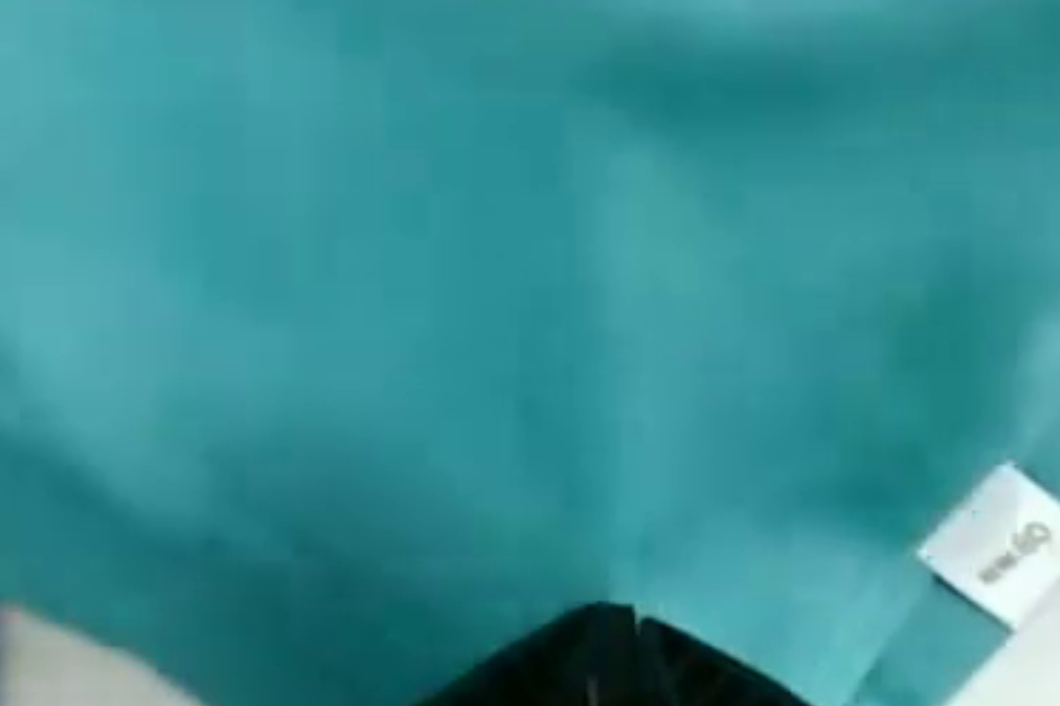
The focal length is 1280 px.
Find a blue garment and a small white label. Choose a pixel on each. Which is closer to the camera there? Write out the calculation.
Blue garment: pixel (389, 225), depth ≈ 11.7 cm
Small white label: pixel (1013, 537), depth ≈ 13.7 cm
Comparison: 11.7 < 13.7
Closer to the camera: blue garment
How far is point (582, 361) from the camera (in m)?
0.124
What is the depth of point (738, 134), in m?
0.115
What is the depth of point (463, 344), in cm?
12.2
